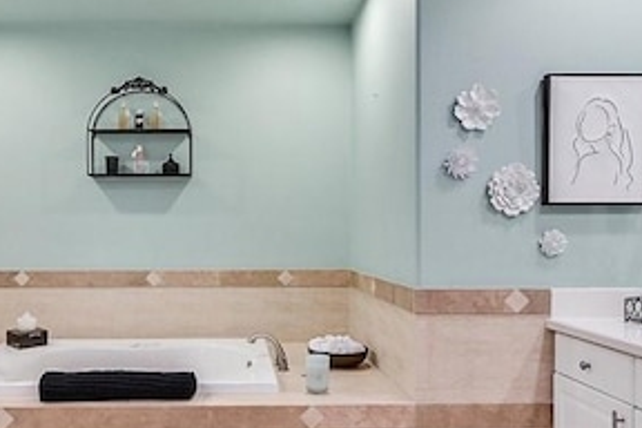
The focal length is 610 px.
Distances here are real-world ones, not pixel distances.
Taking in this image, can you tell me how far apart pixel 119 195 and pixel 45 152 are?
51 centimetres

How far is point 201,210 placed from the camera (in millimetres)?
3614

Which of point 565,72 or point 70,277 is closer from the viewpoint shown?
point 565,72

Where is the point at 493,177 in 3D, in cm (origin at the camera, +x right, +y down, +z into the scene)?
(67, -14, 261)

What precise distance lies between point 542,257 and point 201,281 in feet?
6.13

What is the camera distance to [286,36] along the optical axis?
373cm

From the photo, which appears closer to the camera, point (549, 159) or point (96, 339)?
point (549, 159)

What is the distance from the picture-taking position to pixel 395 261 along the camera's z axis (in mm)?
2834

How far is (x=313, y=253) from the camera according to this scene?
12.2 ft

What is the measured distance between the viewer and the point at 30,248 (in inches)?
136

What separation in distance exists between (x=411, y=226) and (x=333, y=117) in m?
1.32

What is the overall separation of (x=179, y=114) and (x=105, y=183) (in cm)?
60

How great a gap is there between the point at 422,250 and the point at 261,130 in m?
1.50

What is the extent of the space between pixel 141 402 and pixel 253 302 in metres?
1.29

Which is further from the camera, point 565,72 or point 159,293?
point 159,293

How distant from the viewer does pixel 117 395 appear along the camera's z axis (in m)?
2.37

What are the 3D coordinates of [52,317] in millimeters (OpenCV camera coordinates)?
(-1600, 616, 3426)

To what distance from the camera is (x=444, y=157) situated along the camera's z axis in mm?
2596

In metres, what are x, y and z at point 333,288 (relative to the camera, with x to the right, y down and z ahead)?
(0.05, 0.45, 3.70)

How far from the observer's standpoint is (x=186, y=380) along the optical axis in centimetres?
244

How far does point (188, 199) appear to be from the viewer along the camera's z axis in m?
3.60
